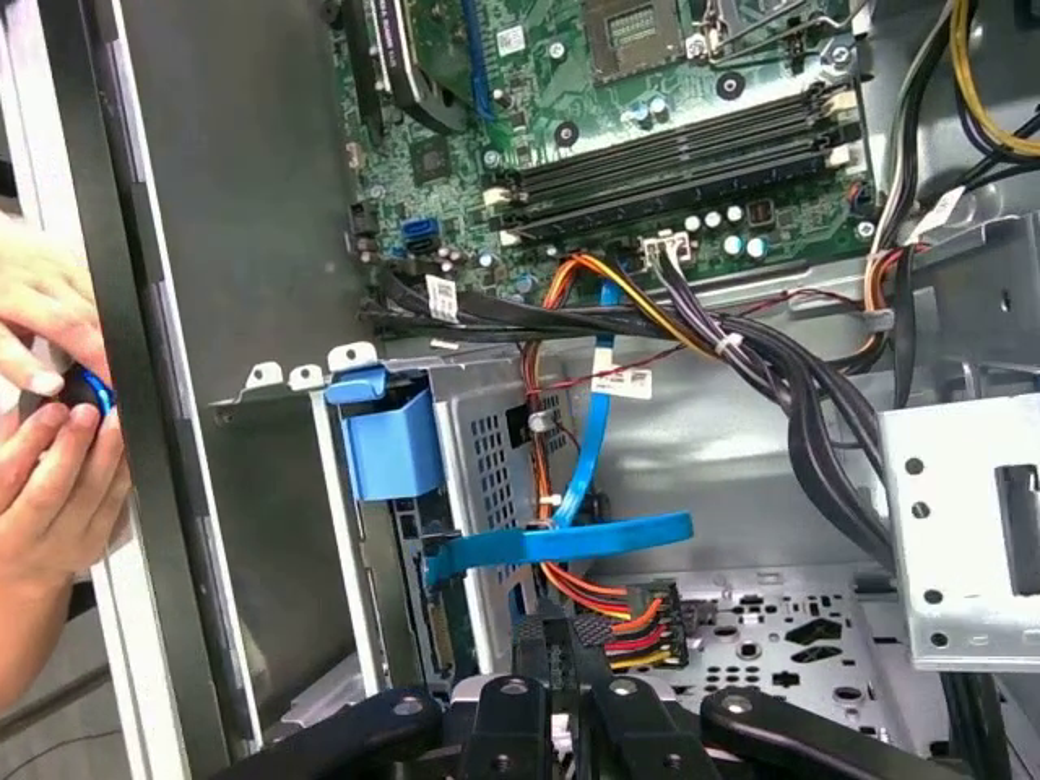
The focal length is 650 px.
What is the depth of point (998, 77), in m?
0.253
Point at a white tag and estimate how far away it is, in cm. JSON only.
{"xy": [439, 288], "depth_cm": 25.5}
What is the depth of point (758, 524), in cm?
31.0
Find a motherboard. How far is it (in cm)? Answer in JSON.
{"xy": [525, 134], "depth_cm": 31.2}
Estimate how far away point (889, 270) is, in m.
0.247
